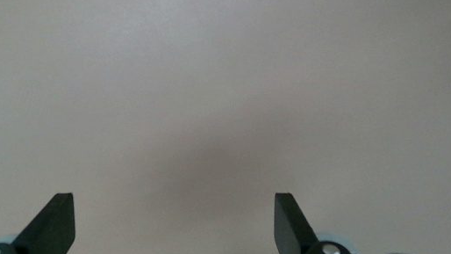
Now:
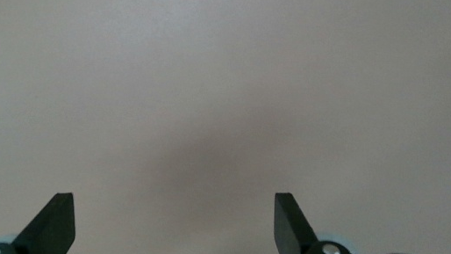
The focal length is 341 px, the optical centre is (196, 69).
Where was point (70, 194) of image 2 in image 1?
on the gripper
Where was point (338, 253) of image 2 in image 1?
on the gripper
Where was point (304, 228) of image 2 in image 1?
on the gripper
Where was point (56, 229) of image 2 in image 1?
on the gripper
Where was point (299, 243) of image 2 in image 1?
on the gripper
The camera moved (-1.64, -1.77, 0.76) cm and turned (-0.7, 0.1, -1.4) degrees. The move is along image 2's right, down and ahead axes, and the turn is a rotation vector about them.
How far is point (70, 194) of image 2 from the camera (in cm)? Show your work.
In image 1: it moves with the camera, so can't triangulate
Depth by eye ≈ 15.1 cm
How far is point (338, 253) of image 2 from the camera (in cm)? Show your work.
In image 1: it moves with the camera, so can't triangulate
Depth by eye ≈ 10.1 cm
